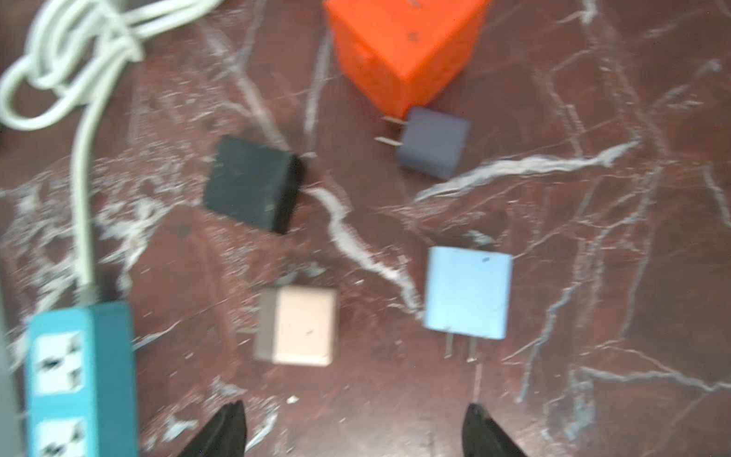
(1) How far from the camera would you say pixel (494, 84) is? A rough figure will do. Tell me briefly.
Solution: Seen from the camera, pixel (494, 84) lies at a depth of 21 centimetres.
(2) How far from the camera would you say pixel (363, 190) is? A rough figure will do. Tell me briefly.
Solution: Seen from the camera, pixel (363, 190) lies at a depth of 21 centimetres.
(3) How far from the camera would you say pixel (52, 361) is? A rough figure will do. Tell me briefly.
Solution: Seen from the camera, pixel (52, 361) lies at a depth of 19 centimetres.
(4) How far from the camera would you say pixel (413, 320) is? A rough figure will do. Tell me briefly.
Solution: Seen from the camera, pixel (413, 320) lies at a depth of 20 centimetres.
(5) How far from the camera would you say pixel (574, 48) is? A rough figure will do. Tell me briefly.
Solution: Seen from the camera, pixel (574, 48) lies at a depth of 21 centimetres.
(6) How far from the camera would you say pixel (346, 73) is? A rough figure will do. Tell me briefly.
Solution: Seen from the camera, pixel (346, 73) lies at a depth of 22 centimetres.
